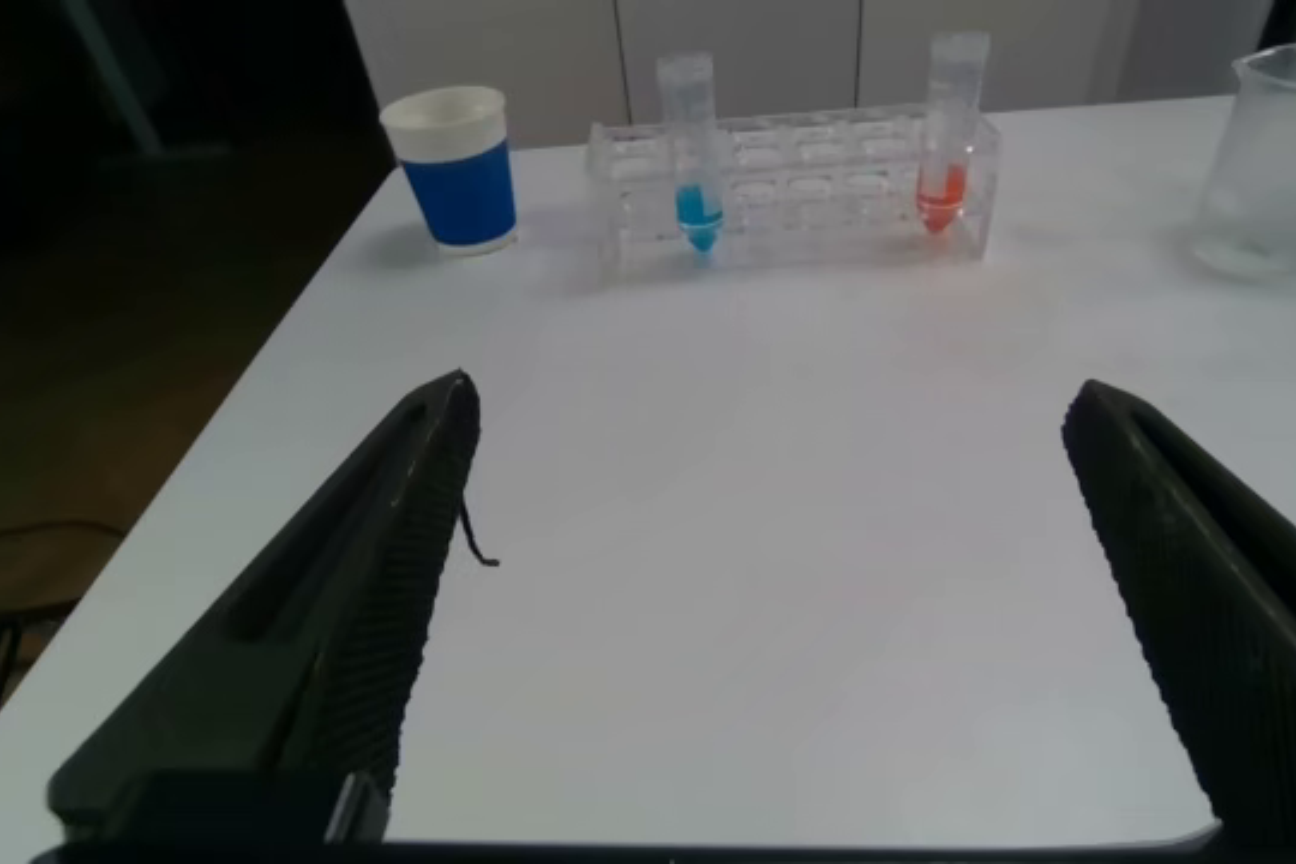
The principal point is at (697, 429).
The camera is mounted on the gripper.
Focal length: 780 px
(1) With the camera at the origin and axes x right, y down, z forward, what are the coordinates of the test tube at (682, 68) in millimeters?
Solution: (-9, -204, 436)
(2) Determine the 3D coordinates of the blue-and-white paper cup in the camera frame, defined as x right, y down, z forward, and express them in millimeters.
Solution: (-150, -158, 486)
